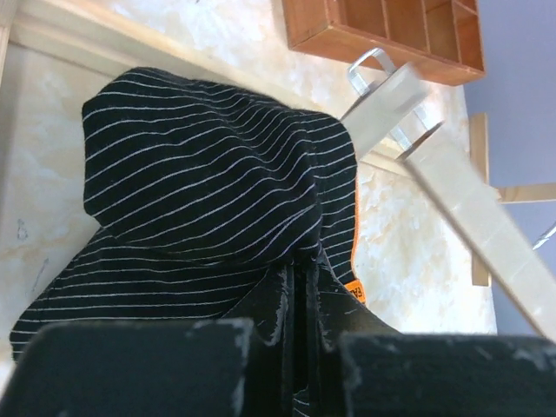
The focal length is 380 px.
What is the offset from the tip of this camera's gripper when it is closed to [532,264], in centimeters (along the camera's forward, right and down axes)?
(4.9, 13.2, 1.2)

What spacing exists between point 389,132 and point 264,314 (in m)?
0.124

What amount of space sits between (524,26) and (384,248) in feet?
1.521

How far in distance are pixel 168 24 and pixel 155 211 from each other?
19.5cm

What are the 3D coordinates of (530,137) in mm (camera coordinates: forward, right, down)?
(587, 415, -116)

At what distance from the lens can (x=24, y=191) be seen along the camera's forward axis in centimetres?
20.4

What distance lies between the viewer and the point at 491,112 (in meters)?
0.623

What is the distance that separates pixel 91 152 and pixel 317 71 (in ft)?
0.919

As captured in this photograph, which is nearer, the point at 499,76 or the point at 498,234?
the point at 498,234

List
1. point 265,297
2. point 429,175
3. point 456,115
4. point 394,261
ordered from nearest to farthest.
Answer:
point 265,297, point 429,175, point 394,261, point 456,115

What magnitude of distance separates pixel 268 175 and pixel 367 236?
0.958ft

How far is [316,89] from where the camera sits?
1.167 feet

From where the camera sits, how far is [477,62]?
0.512m

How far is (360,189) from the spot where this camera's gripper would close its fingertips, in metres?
0.253

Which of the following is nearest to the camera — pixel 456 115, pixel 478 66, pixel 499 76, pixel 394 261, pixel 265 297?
pixel 265 297

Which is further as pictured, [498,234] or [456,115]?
[456,115]

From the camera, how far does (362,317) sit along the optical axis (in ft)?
0.264

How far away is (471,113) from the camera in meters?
0.593

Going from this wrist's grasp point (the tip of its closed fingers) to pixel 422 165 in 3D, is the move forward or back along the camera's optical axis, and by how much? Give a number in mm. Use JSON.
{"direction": "forward", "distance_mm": 36}

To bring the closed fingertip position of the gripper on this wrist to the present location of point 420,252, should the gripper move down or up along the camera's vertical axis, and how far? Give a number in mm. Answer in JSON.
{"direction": "down", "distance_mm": 35}

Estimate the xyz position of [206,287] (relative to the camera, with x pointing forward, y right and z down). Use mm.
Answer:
(121, -23, 25)

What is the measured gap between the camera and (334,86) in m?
0.373

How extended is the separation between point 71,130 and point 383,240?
1.015ft

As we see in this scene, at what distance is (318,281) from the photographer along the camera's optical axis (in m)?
0.103

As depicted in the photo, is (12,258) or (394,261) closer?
(12,258)

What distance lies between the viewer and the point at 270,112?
0.135 meters

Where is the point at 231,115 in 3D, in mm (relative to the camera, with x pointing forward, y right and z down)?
(135, -16, -33)
